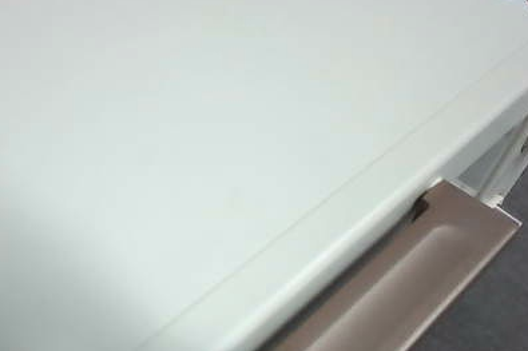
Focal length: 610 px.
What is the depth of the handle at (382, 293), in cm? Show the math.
Real size ≈ 2.3 cm
Edge pixels: (359, 269), (421, 333)
Size in the image = √((421 − 359)² + (333 − 269)²) = 89 px
Distance = focal length × real size / size in the image = 610 × 2.3 / 89 = 15.8 cm
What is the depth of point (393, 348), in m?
0.150
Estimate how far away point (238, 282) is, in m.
0.139
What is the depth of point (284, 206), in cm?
15.3
